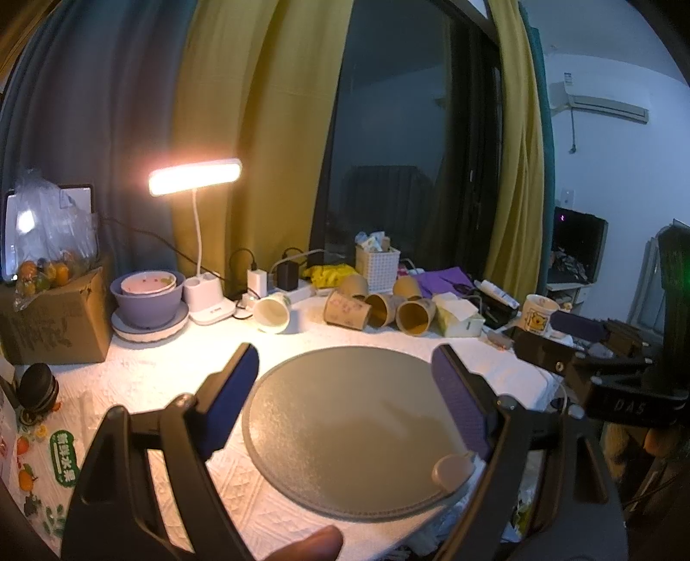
* **camera range to the spot at pixel [332, 137]:** 0.67m
* **the spot at pixel [492, 186] to the spot at pixel [156, 208] straight line:** 1.29m
* **the spot at pixel [291, 464] / the spot at pixel [332, 137] distance:** 0.74m
* **the spot at pixel [459, 208] observed depth:** 1.16m
* **the spot at pixel [413, 316] depth estimate:** 0.53m
